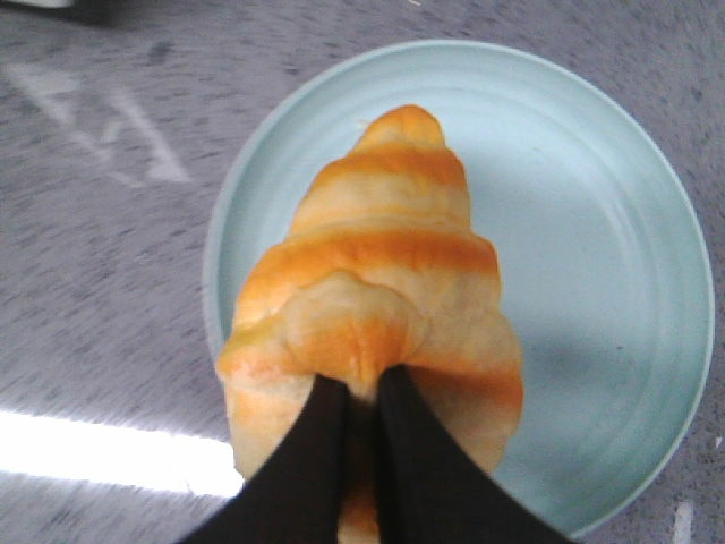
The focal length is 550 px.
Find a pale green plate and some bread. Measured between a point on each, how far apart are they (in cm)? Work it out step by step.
Pale green plate: pixel (588, 227), depth: about 24.9 cm
Bread: pixel (374, 273), depth: about 12.2 cm
Gap in the image plane: about 9.9 cm
Depth gap = 24.9 - 12.2 = 12.7 cm
Distance = sqrt(gap in the image plane^2 + depth gap^2) = sqrt(9.9^2 + 12.7^2) = 16.1 cm
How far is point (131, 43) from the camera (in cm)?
23.9
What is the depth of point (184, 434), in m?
0.219
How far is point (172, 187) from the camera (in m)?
0.233
